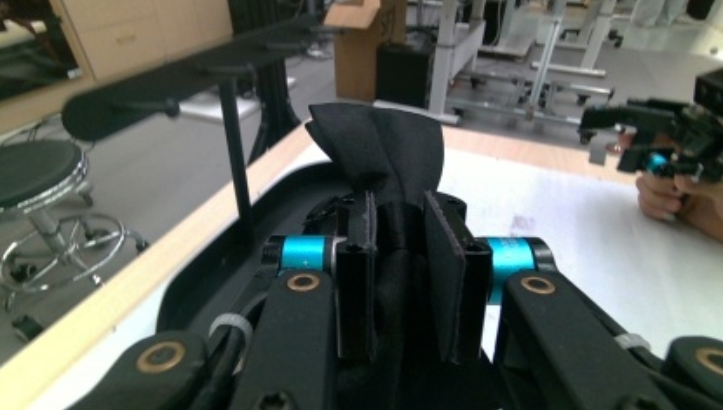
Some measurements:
what depth is the point at [572, 198] at
1: 0.8 m
2: 0.4 m
3: 0.3 m
=> 2
depth of the point at [715, 259]
1: 0.2 m
2: 0.8 m
3: 0.4 m
=> 3
Along the viewing direction, how far away is the point at [492, 159]?
1: 0.8 m
2: 0.5 m
=> 2
The point at [540, 116] is how far from the point at [619, 86]?
1: 0.7 m
2: 1.1 m
=> 2
So how far away from us is the point at [619, 86] in this picture?
1: 2.6 m
2: 5.4 m
=> 1
Depth-wise, how much farther is the point at [128, 67] than the point at [540, 116]?
1: 0.3 m
2: 0.5 m
=> 2
If I'm looking through this camera, how far away is the point at [67, 49]?
1: 2.2 m
2: 1.2 m
=> 1
How distant is the point at [128, 67] from the point at [572, 198]?
1: 2.9 m
2: 1.4 m
3: 0.7 m
4: 0.3 m
=> 1
